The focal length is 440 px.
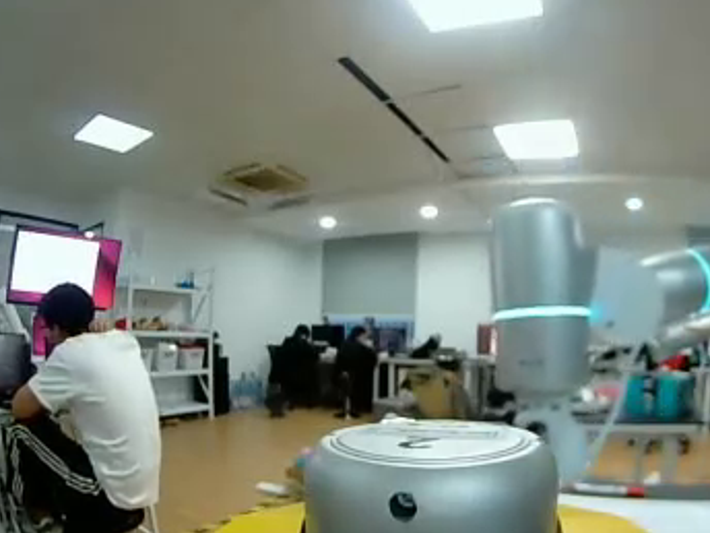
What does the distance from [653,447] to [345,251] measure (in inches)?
174.87

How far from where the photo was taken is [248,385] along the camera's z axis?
533.6 centimetres

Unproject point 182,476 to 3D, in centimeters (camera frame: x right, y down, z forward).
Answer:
(-129.2, 141.3, 269.0)

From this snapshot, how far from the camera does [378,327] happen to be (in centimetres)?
560.6

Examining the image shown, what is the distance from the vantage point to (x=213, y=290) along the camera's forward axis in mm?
5143

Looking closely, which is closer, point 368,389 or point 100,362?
point 100,362

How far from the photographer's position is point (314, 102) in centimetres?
296.1

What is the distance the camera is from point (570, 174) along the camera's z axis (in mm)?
3679

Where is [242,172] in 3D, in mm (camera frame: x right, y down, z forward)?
(-1150, -952, 4255)

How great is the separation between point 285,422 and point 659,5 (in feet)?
16.206

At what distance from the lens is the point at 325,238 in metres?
6.177

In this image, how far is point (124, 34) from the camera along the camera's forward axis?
2041 mm

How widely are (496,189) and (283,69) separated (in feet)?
8.288

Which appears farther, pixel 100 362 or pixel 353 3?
pixel 353 3

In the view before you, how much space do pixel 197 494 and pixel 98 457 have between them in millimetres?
1563

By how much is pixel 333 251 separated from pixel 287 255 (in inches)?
25.14

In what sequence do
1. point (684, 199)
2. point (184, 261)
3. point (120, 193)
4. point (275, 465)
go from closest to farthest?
point (275, 465)
point (684, 199)
point (120, 193)
point (184, 261)

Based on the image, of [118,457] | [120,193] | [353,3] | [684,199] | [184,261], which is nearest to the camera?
[118,457]

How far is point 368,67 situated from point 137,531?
2914mm

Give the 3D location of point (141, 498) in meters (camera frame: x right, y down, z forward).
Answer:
(-0.741, 0.712, 1.166)

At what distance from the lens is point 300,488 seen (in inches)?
103.24

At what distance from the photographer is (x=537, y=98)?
261.0cm

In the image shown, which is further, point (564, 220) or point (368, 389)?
point (368, 389)
